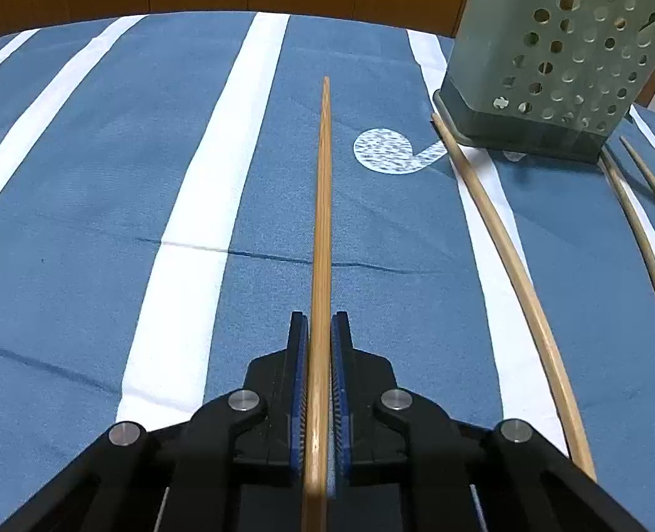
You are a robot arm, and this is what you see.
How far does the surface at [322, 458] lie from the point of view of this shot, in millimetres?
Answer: 94 millimetres
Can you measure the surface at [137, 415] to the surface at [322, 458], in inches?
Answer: 2.4 inches
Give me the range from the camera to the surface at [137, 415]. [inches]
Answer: 4.3 inches
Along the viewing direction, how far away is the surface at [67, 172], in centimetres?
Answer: 16.0 centimetres
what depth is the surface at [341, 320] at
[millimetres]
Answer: 116 millimetres
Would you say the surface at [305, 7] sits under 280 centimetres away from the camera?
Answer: Yep
